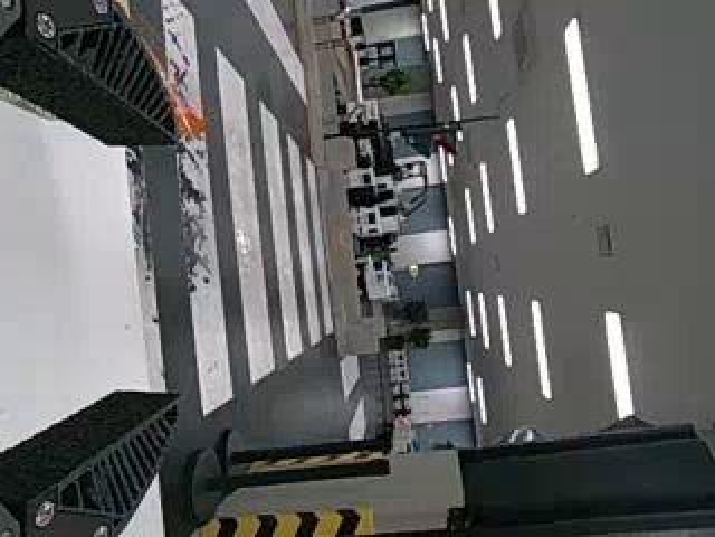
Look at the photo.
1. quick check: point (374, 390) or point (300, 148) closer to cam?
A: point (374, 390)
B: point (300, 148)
B
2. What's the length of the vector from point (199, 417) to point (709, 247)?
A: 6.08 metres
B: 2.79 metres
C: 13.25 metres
B
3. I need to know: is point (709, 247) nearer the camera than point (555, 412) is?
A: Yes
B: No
A
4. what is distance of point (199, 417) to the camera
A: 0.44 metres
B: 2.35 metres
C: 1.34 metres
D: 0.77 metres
B
